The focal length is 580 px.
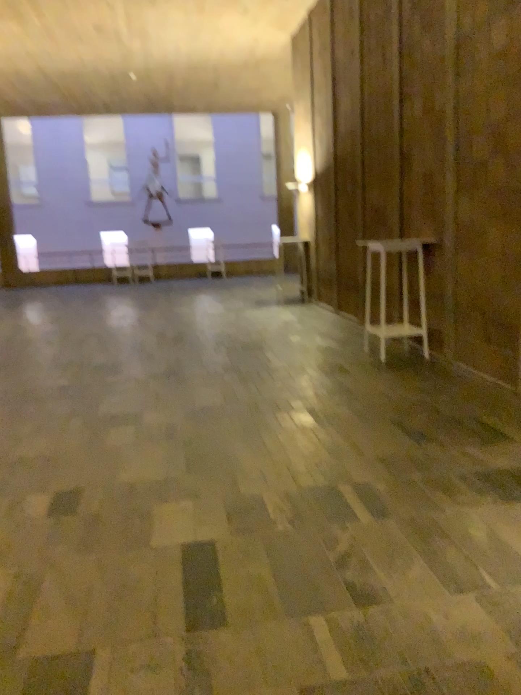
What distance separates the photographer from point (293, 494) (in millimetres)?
3076

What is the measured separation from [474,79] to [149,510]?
414 centimetres

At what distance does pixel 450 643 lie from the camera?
191cm

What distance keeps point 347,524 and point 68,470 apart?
5.79 feet

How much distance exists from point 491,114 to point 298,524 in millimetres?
3658

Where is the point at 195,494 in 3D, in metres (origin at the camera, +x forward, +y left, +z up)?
(3.12, 0.34, -0.83)

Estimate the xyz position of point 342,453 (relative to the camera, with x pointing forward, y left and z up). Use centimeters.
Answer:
(359, -51, -70)

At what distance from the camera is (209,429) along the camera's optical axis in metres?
4.12

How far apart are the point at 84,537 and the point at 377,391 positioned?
2.84 meters

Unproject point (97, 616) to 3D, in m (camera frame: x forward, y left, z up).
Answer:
(2.14, 0.60, -1.02)

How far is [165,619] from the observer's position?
211 cm

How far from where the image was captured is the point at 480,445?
361cm

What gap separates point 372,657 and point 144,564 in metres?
1.04

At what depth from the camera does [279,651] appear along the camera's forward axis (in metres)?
1.92

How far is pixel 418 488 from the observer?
306cm

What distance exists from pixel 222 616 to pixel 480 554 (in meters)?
1.12

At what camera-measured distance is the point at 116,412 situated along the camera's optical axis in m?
4.56

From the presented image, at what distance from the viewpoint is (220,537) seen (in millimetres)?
2662
